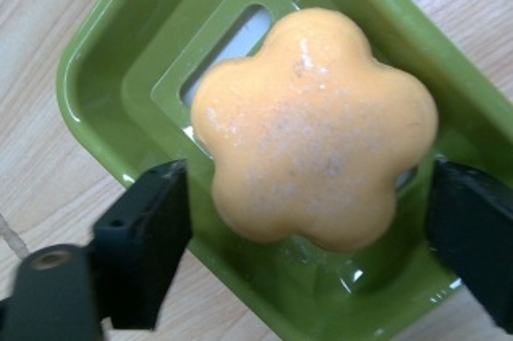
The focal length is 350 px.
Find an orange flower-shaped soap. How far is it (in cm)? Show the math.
Position in the image: (314, 130)
Endpoints: (223, 63), (394, 216)
Size in the image = sqrt((394 - 223)^2 + (216 - 63)^2) = 229 px
Actual size ≈ 5.4 cm
Distance from the camera = focal length * actual size / size in the image = 350 * 5.4 / 229 = 8.3 cm
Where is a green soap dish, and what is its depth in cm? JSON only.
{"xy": [489, 138], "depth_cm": 9.0}
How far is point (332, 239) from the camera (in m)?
0.095
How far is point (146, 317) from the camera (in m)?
0.070
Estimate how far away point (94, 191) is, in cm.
15.2
